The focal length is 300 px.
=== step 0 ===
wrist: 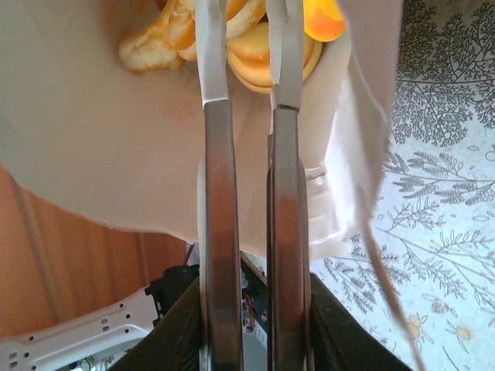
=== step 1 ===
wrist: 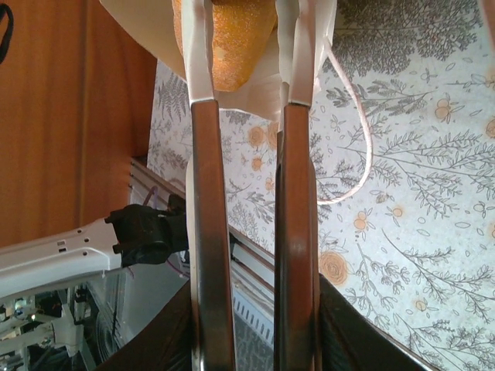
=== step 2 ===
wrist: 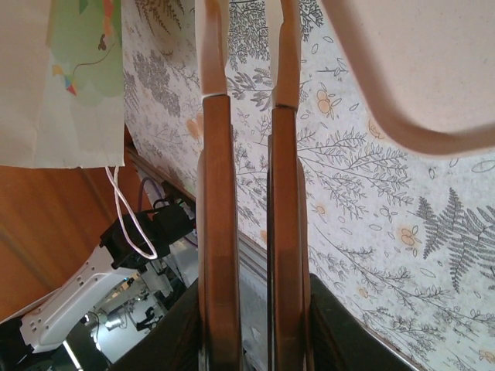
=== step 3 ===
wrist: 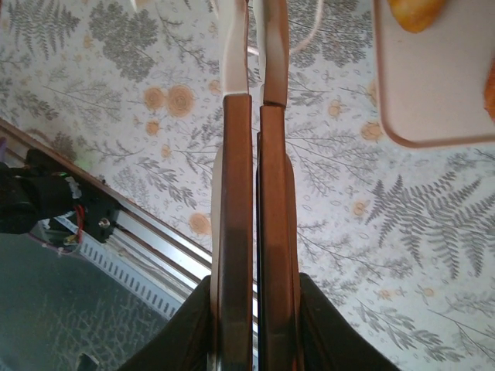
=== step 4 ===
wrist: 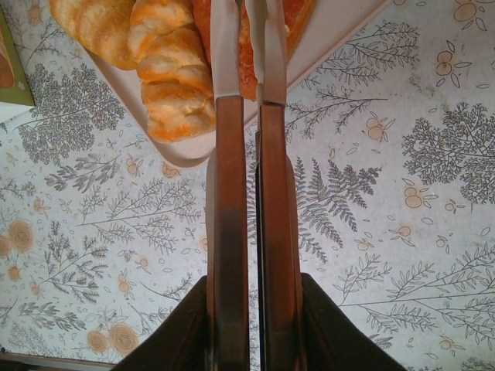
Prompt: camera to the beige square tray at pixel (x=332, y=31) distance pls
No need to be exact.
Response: 22 centimetres.

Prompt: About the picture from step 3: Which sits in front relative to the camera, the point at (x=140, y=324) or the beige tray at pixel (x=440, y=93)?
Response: The beige tray at pixel (x=440, y=93).

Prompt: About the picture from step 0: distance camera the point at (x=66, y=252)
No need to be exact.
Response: 66 centimetres.

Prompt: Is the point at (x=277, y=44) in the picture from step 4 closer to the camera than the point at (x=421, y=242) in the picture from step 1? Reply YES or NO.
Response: YES.

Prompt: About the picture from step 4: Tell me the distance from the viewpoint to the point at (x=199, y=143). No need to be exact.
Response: 27 centimetres.

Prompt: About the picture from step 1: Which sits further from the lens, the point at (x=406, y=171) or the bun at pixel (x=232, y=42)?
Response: The point at (x=406, y=171).

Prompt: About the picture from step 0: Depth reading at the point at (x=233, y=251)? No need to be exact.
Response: 7 centimetres.

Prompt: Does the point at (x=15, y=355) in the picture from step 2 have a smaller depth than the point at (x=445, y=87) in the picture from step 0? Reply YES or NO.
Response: NO.

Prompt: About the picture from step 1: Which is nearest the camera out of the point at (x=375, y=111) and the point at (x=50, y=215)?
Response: The point at (x=375, y=111).

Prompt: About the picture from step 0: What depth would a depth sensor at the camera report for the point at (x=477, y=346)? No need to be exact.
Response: 20 centimetres.

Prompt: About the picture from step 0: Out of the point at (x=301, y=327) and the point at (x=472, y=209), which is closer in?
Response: The point at (x=301, y=327).

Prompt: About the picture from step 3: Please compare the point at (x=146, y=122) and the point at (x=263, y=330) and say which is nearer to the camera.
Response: The point at (x=263, y=330).

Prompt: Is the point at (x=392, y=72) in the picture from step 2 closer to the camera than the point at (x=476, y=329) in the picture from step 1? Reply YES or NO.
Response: YES.

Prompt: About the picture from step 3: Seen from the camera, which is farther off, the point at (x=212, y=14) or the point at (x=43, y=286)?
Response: The point at (x=43, y=286).

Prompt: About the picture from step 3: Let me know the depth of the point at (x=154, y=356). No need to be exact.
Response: 5 centimetres.

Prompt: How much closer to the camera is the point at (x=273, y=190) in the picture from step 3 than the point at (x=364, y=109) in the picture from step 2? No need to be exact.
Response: 10 centimetres.

